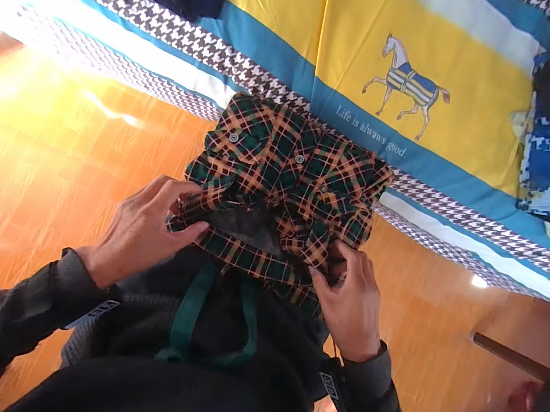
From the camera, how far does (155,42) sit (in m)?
0.461

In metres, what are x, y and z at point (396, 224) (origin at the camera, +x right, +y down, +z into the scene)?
(0.430, 0.067, 0.889)

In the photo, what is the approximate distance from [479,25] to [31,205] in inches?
52.44

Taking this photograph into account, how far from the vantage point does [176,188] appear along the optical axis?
1.020 feet

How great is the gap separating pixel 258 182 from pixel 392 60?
1.169 ft

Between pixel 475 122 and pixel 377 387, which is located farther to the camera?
pixel 475 122

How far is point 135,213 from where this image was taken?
0.959 feet

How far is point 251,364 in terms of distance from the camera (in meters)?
0.317

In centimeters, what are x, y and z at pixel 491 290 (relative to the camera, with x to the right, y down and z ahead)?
(96.9, 38.0, 112.0)

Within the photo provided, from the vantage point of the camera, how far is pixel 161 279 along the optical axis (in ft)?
1.289

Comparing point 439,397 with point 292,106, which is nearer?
point 292,106

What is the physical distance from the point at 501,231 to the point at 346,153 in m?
0.431

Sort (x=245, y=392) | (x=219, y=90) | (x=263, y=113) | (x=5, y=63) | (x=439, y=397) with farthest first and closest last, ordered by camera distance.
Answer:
1. (x=439, y=397)
2. (x=5, y=63)
3. (x=219, y=90)
4. (x=263, y=113)
5. (x=245, y=392)

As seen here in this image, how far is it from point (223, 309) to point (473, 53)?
652 millimetres

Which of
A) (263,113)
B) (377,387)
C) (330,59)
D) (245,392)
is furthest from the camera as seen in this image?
(330,59)

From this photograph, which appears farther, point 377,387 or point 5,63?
point 5,63

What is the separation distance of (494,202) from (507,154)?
99 mm

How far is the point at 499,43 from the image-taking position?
0.497 metres

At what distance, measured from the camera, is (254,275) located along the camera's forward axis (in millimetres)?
387

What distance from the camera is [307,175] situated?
0.423m

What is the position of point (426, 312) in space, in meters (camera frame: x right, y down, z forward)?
(0.645, 0.455, 1.068)

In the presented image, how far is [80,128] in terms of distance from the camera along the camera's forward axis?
0.868m

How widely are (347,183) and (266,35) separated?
0.296 m
